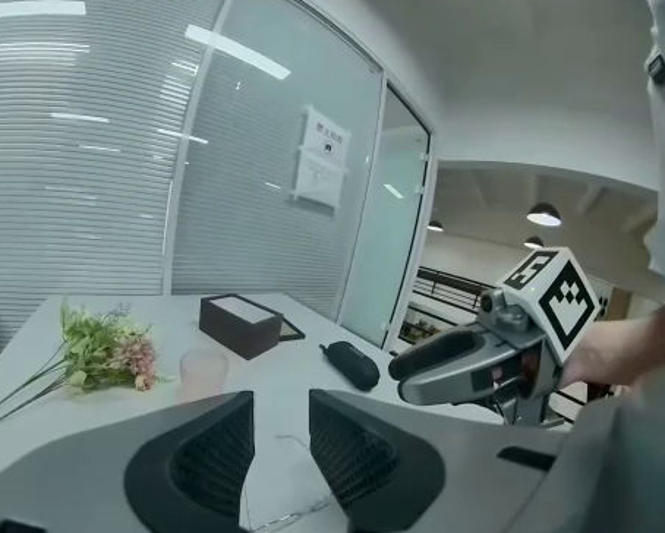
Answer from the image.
What is the distance between the camera and the spot at pixel (333, 435)?
A. 6 inches B. 3 inches
Answer:
B
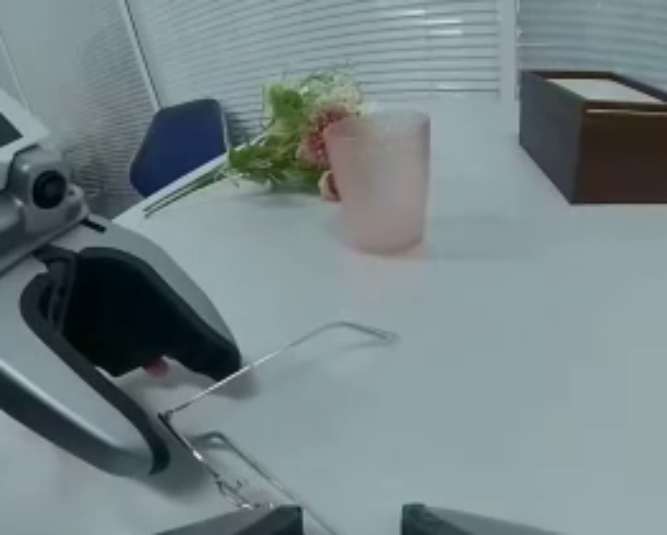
What is the distance between the camera and the spot at pixel (283, 375)?
A. 1 inch B. 9 inches C. 2 inches D. 4 inches
Answer:
B
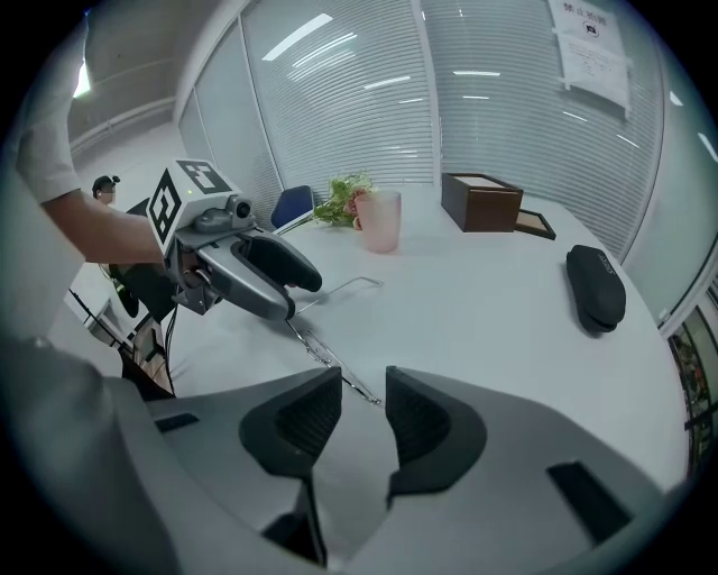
What is the distance between the camera and the spot at pixel (307, 298)?
A. 4 inches B. 6 inches C. 10 inches
Answer:
C
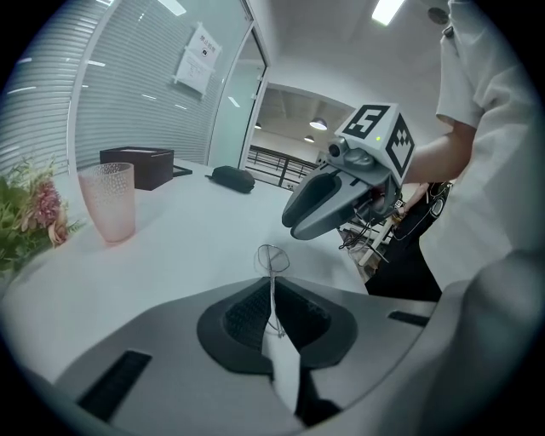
What is the distance between the camera and the spot at pixel (249, 182)?
A. 6 inches B. 15 inches C. 10 inches D. 4 inches
Answer:
B
